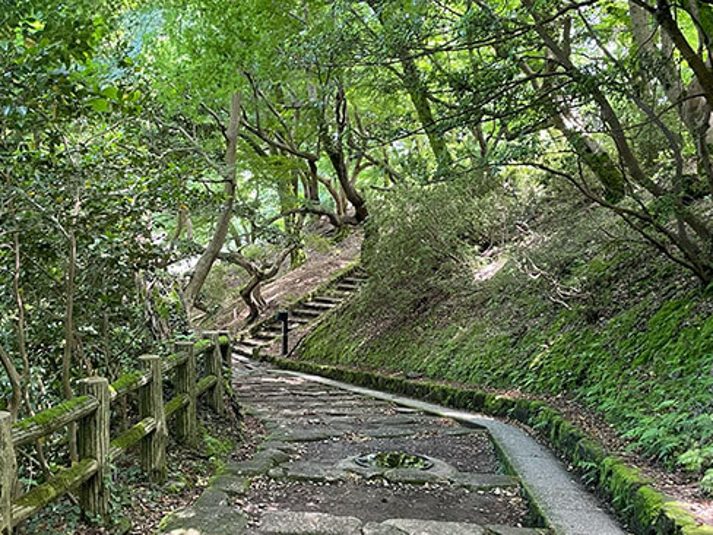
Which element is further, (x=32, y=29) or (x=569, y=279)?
(x=569, y=279)

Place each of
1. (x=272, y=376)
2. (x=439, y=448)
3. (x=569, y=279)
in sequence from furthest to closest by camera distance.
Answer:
(x=272, y=376)
(x=569, y=279)
(x=439, y=448)

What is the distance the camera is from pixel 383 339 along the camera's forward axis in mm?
11676

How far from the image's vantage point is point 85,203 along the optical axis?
4.02 metres

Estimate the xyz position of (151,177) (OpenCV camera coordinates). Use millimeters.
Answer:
(-1506, -650, 4649)

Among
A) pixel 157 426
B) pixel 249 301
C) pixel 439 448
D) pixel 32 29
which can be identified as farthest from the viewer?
pixel 249 301

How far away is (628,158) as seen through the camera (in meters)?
6.55

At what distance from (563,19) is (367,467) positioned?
5266 millimetres

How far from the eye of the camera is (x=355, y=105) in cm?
1648

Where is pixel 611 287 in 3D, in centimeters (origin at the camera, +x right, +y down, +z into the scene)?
(297, 25, 769)

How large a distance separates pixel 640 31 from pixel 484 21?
4189 mm

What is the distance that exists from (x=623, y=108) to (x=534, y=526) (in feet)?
16.9

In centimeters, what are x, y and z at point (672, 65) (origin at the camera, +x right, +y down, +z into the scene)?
(312, -199, 671)

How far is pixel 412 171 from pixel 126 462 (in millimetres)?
6579

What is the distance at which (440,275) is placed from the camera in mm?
11389

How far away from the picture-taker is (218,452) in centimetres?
564

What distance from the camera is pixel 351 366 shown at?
11.8 meters

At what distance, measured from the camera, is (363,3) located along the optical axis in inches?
297

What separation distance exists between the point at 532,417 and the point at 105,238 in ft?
14.9

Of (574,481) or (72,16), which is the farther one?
(574,481)

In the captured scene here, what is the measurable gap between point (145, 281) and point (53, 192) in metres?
1.83

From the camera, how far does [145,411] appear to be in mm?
4599

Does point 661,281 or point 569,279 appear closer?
point 661,281
